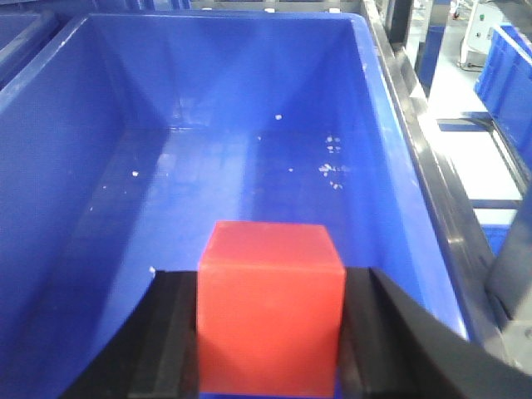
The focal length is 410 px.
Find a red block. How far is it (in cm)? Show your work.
Position in the image: (270, 303)
Edges: (196, 306), (341, 313)
Apparent span = √((341 − 196)² + (313 − 306)²) = 145 px
Real span ≈ 3.4 cm
Distance = focal length × real span ÷ apparent span = 410 × 3.4 ÷ 145 = 9.6 cm
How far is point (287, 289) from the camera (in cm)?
9.7
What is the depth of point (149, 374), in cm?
7.7
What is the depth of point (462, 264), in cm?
42.6
